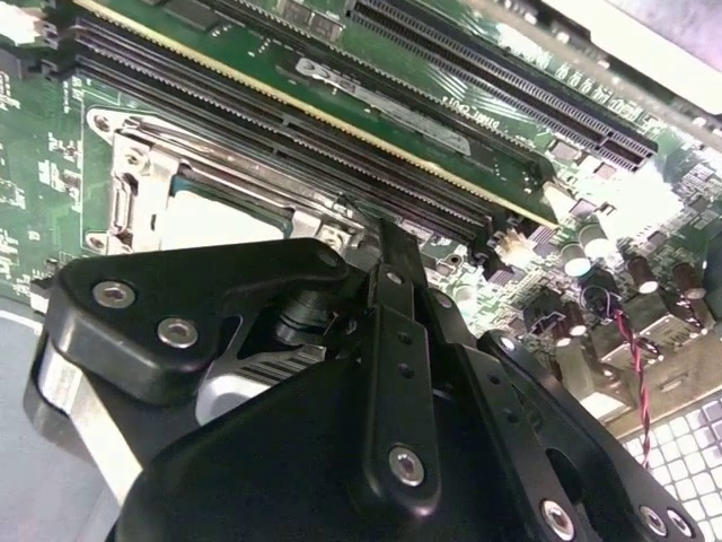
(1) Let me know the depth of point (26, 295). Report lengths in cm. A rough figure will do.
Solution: Estimated at 21 cm.
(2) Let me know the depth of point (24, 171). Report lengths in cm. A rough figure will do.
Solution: Estimated at 16 cm.
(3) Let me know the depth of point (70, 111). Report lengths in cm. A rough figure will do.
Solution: Estimated at 14 cm.
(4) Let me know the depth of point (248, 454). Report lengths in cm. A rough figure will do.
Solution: Estimated at 6 cm.
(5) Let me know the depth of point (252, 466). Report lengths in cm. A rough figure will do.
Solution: Estimated at 6 cm.
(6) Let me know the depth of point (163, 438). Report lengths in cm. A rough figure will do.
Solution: Estimated at 7 cm.
